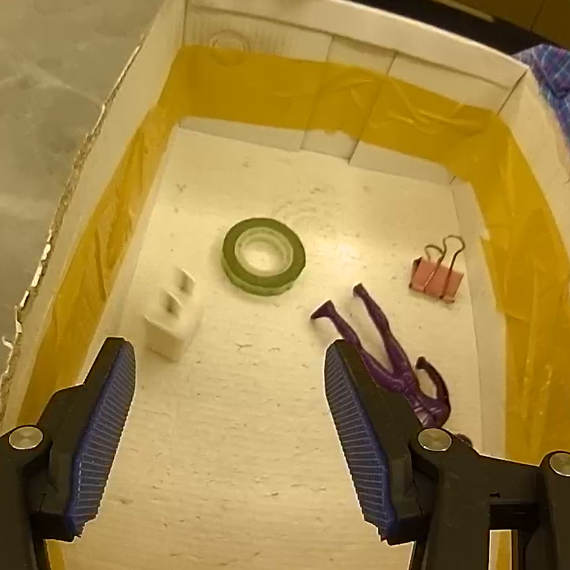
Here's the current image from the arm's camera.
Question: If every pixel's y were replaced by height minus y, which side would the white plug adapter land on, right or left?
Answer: Left

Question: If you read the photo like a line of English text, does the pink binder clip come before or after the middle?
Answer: After

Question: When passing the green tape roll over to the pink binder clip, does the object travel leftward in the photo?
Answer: No

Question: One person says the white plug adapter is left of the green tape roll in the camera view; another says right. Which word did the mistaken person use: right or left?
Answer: Right

